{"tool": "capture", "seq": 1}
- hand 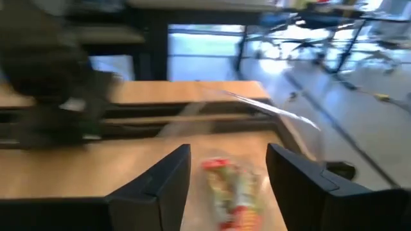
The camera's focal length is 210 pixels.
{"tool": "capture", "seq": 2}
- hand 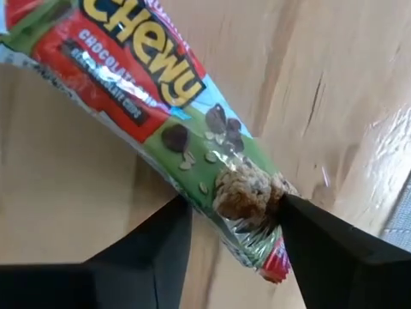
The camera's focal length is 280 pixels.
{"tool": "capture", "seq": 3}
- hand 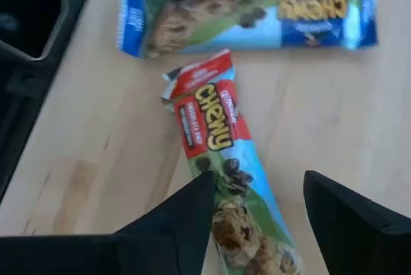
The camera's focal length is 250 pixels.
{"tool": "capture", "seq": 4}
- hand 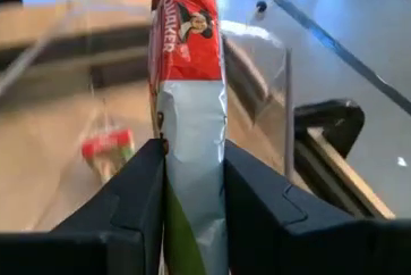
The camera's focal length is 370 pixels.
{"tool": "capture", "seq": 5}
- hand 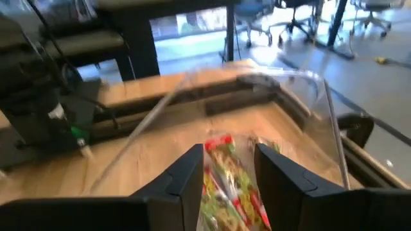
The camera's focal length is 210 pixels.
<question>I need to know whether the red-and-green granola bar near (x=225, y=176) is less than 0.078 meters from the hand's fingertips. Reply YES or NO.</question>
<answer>NO</answer>
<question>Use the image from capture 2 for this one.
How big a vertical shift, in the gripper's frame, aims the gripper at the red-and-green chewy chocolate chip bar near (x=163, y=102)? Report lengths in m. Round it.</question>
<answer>0.04 meters up</answer>
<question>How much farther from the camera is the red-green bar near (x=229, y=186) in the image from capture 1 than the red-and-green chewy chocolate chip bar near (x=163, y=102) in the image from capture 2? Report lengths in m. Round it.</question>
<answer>0.20 meters</answer>
